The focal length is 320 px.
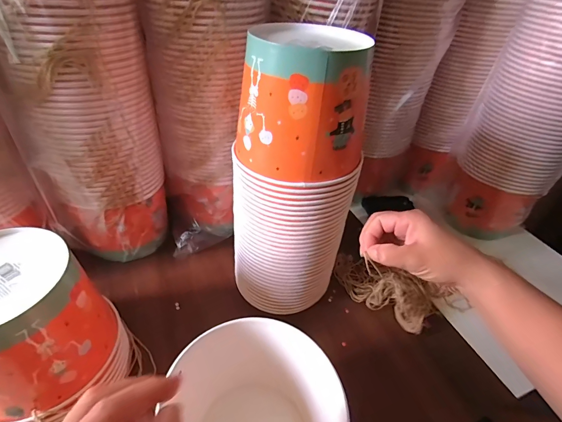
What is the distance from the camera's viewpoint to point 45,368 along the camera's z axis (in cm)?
30.9

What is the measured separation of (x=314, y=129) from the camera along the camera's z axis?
12.64 inches

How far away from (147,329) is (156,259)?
0.139 meters

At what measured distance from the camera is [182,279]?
1.789 feet

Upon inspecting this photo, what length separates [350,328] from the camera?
490 mm

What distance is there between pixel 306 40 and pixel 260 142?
125mm

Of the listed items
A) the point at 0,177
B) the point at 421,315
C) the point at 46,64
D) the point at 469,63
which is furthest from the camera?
the point at 469,63

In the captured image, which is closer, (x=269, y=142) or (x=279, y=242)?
(x=269, y=142)

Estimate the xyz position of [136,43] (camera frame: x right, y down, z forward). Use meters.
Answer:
(-0.180, -0.209, 0.399)

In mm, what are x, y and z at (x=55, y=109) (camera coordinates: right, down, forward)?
(-273, -123, 387)

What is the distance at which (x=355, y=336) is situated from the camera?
18.93 inches

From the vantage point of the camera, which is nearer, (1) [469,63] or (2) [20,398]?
(2) [20,398]

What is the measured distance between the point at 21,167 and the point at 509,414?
0.969 metres

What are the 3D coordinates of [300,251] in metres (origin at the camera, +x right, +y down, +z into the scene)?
(0.027, 0.057, 0.449)

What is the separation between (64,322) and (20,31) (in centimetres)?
29.7

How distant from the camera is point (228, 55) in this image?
421 mm

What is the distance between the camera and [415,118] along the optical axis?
2.052 ft

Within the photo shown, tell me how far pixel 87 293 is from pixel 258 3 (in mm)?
400

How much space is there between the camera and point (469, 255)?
1.002 feet

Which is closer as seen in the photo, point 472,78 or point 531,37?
point 531,37

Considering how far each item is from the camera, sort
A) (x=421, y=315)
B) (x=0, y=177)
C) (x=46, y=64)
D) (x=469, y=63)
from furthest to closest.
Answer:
(x=469, y=63) > (x=421, y=315) > (x=0, y=177) > (x=46, y=64)

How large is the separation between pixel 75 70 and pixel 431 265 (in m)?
0.433

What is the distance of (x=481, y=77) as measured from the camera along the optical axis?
23.11 inches
